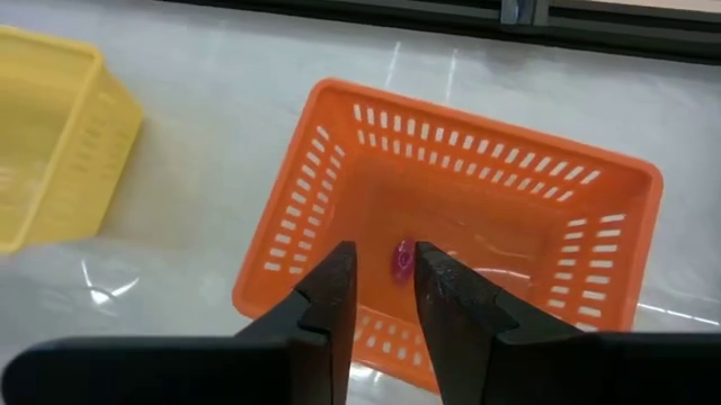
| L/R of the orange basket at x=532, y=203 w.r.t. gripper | Right |
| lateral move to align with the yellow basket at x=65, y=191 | Left: 16 centimetres |
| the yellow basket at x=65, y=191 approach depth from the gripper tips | 9 centimetres |
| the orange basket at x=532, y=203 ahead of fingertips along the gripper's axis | 9 centimetres |
